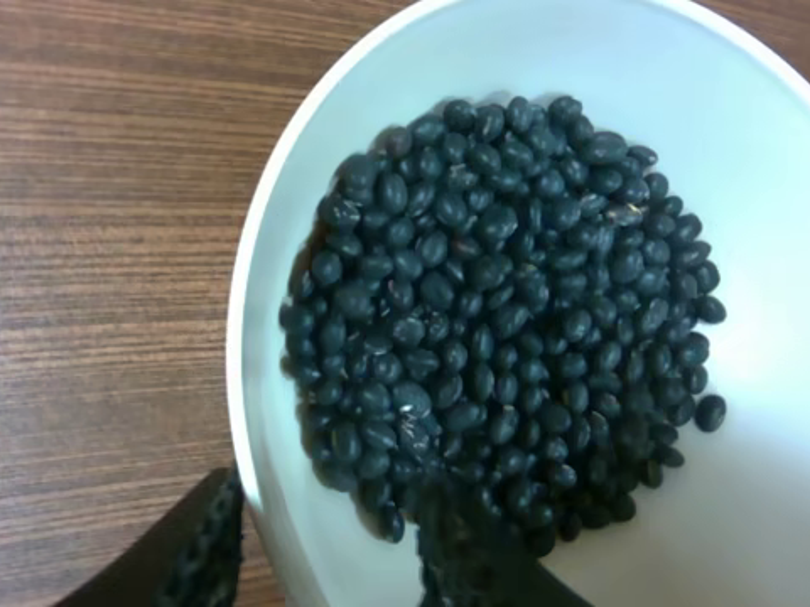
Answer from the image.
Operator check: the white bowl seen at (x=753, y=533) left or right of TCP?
right
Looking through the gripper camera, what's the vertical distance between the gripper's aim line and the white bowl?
40 mm down
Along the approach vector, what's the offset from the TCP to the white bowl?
roughly 27 mm
